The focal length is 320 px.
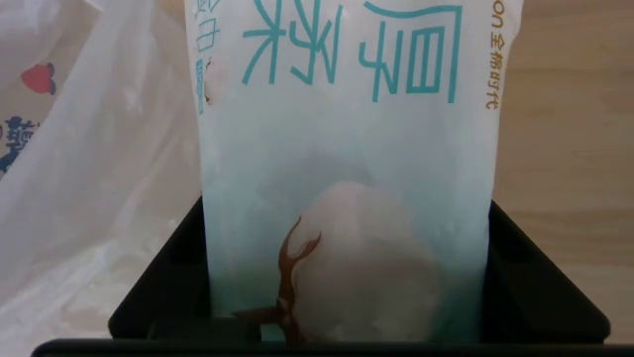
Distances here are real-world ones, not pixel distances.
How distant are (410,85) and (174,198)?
0.484ft

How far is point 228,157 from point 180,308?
0.04 meters

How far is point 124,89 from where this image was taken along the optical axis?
148mm

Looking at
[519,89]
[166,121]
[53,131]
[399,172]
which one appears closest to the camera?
[399,172]

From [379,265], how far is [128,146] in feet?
0.44

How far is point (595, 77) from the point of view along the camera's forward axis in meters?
0.24

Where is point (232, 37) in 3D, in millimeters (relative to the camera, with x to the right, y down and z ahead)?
(-19, -32, 73)

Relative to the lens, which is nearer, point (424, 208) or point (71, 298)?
point (424, 208)

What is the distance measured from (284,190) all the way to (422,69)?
41mm

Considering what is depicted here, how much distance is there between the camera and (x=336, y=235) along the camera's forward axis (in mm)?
76

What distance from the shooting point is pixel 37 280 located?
0.13 m

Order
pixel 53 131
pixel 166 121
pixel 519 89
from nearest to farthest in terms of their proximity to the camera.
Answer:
pixel 53 131, pixel 166 121, pixel 519 89

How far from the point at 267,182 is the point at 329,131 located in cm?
1.9

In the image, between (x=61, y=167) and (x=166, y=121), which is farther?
(x=166, y=121)

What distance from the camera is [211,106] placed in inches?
3.01

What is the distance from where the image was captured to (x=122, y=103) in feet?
0.49

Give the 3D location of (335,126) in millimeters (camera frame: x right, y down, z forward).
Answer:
(5, -12, 75)

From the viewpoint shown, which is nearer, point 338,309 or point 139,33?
point 338,309

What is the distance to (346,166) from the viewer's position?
7.6 centimetres

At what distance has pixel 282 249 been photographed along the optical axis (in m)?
0.08

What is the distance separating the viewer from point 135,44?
154 millimetres

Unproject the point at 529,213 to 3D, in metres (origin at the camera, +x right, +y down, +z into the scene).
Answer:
(0.128, 0.022, 0.190)

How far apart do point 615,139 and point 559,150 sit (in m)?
0.04
